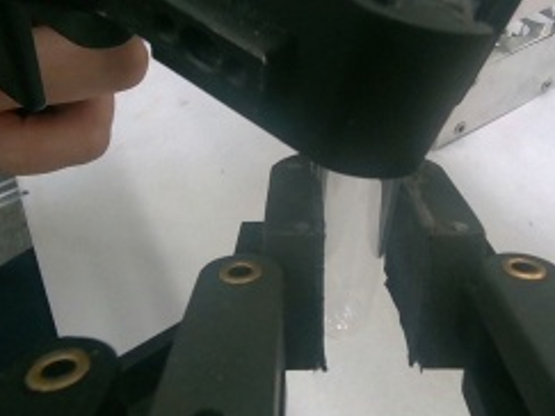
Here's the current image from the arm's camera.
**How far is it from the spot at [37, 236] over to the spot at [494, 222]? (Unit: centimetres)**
Somewhere around 22.8 centimetres.

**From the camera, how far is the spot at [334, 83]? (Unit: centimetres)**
5.8 centimetres or so.

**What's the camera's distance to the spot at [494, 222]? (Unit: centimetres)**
Its depth is about 23.3 centimetres.

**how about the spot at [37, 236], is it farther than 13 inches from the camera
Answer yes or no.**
no

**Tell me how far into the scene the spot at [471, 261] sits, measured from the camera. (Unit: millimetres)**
Somewhere near 77 millimetres.

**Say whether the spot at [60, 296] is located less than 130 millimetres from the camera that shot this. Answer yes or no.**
no

